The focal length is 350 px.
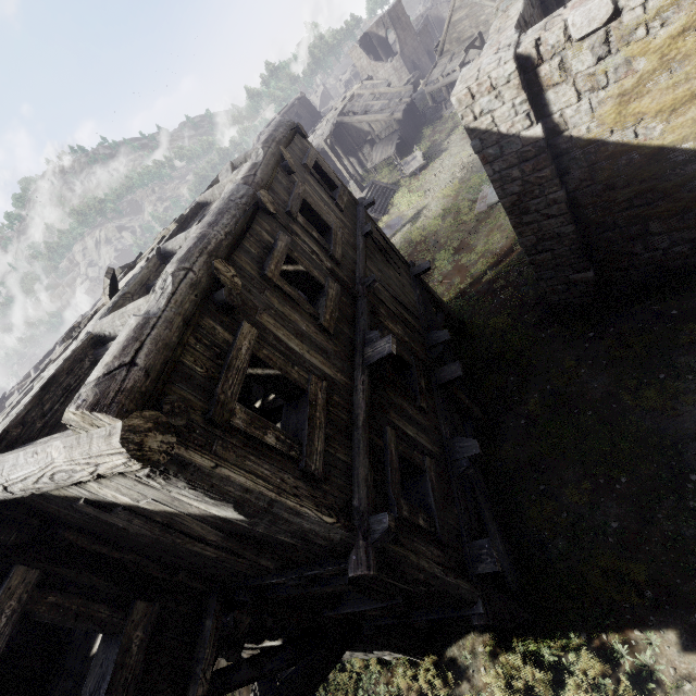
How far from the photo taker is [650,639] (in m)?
5.36

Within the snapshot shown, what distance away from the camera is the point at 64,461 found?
269cm

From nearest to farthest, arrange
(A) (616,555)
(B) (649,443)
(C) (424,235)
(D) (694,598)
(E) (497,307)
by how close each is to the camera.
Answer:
(D) (694,598)
(A) (616,555)
(B) (649,443)
(E) (497,307)
(C) (424,235)

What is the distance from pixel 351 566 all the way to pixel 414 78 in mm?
53310

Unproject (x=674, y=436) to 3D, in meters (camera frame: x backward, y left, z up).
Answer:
(-7.16, -6.72, -1.82)

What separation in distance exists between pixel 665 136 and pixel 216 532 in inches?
394

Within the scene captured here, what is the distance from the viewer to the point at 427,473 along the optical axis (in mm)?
5746

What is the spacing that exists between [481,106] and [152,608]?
10.0 m

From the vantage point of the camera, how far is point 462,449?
6695 mm

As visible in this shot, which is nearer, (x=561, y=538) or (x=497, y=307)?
(x=561, y=538)

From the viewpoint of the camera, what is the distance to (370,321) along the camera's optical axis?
7.02 m

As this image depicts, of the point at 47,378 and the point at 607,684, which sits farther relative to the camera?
the point at 607,684

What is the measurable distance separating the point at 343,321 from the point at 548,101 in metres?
6.13

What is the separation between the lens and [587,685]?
215 inches

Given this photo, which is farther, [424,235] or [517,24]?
[424,235]

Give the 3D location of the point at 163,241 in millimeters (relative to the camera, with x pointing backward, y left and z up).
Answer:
(-6641, 3517, 2023)

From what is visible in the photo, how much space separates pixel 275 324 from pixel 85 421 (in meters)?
2.40

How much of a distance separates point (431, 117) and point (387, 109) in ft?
13.7

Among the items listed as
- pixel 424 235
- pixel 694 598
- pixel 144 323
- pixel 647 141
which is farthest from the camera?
pixel 424 235

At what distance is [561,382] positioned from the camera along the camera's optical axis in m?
9.66

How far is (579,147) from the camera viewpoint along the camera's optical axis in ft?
24.3

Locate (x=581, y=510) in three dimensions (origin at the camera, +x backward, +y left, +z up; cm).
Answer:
(-730, -489, -341)

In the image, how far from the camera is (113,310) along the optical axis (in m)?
5.22
